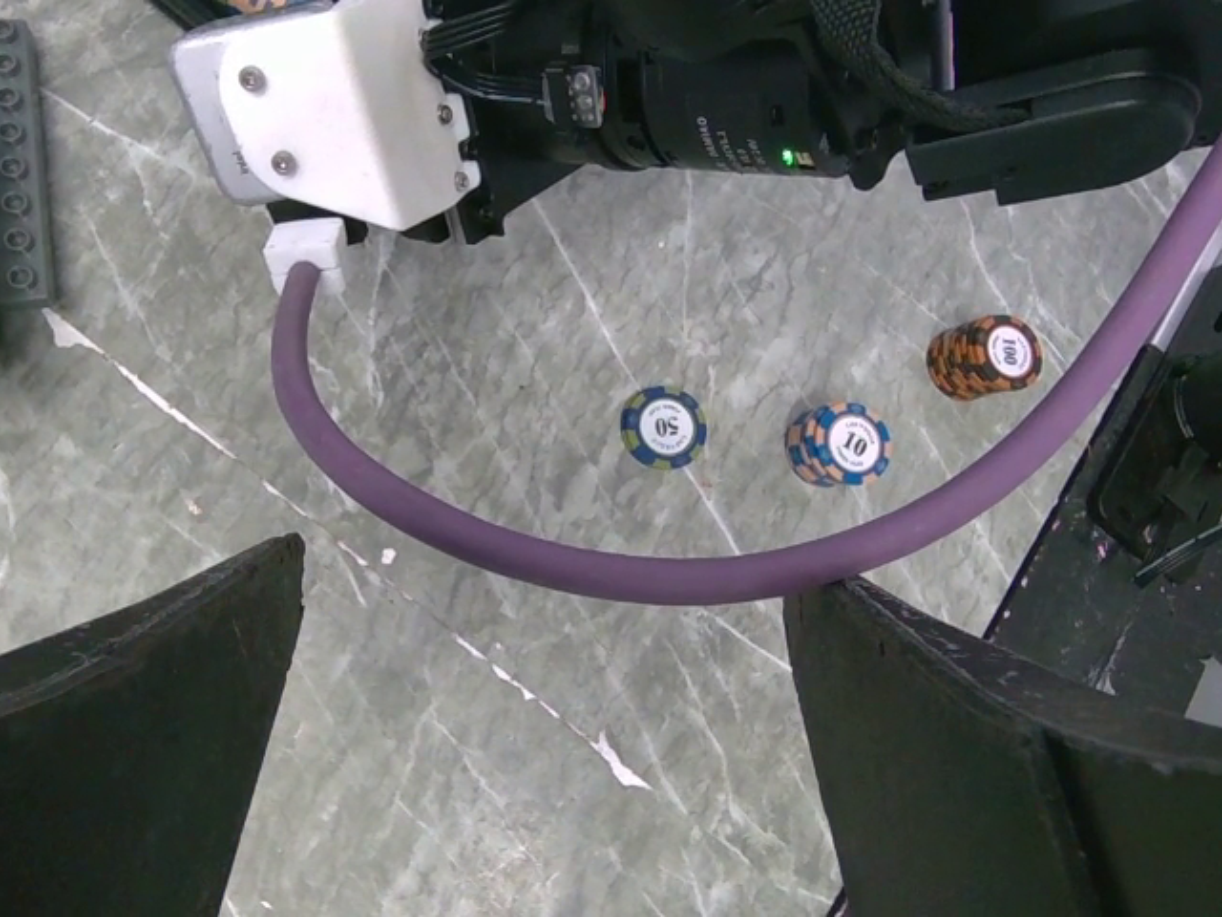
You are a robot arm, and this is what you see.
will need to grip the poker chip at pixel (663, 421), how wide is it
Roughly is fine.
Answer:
4 centimetres
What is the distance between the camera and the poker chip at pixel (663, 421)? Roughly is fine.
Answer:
39 centimetres
